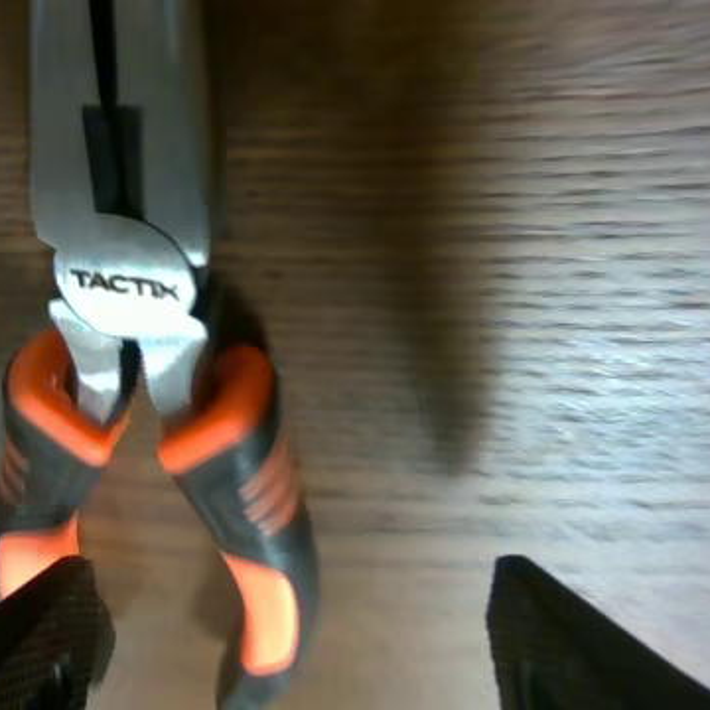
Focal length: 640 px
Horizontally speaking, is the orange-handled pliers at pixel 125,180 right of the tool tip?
no
